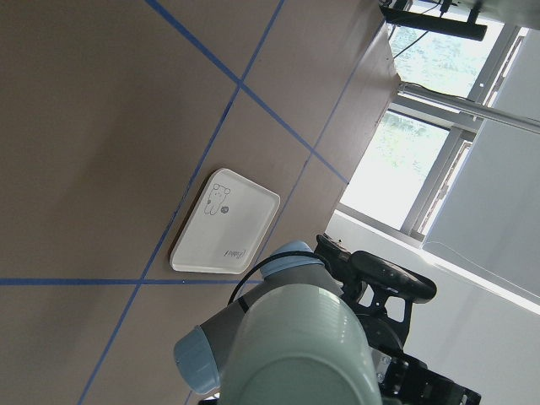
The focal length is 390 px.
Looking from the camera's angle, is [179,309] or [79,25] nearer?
[79,25]

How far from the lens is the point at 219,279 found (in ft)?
3.086

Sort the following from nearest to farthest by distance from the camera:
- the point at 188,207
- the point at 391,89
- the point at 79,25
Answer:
1. the point at 79,25
2. the point at 188,207
3. the point at 391,89

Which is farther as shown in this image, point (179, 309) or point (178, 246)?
point (179, 309)

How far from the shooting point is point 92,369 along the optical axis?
0.704 m

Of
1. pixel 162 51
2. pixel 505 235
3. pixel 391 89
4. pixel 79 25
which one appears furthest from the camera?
pixel 505 235

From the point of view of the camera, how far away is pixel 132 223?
62.9 cm

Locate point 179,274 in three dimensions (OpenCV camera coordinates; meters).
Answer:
(-0.184, 0.143, 0.796)

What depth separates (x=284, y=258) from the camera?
51.0 centimetres

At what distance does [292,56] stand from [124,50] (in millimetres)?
387

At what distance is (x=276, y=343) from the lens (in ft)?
0.631

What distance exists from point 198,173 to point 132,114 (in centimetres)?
19.2

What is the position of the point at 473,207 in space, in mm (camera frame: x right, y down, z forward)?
(1036, 15, 1991)

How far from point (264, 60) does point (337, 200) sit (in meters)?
0.749

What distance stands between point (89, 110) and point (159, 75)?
0.113 m

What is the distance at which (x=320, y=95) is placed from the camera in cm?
94.5

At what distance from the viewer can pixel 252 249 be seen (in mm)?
1008

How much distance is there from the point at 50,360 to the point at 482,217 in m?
1.961

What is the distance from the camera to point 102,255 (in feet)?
1.992

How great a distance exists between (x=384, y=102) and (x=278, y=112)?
635 mm

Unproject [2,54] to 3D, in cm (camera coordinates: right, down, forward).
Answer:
(-26.6, -14.9, 38.7)

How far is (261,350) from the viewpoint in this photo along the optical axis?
0.632 feet
